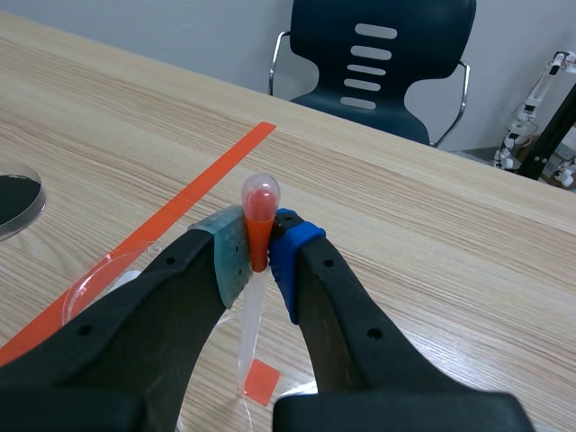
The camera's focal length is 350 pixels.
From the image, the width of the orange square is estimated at 17mm.
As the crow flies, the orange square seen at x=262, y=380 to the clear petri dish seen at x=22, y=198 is 245mm.
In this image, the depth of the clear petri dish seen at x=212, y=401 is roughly 195mm.
